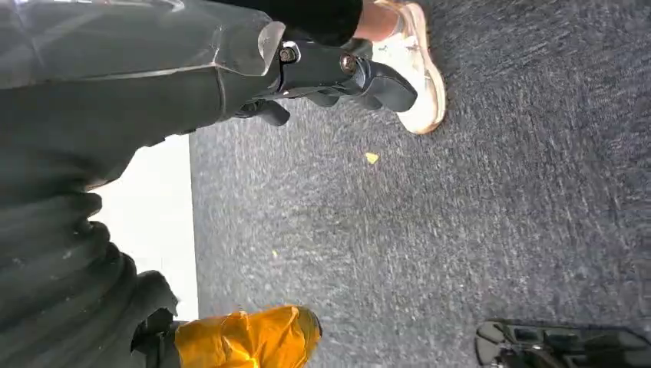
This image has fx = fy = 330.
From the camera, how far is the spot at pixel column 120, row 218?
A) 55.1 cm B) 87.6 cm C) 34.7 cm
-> B) 87.6 cm
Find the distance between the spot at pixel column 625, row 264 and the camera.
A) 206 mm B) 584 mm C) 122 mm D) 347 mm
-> D) 347 mm
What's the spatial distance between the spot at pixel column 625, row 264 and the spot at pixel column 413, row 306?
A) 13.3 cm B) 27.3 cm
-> B) 27.3 cm
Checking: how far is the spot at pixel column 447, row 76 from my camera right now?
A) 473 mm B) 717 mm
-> A) 473 mm
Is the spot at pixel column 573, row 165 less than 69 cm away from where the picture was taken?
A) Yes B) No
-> A) Yes
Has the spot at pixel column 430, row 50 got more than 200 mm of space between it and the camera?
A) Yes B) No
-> A) Yes
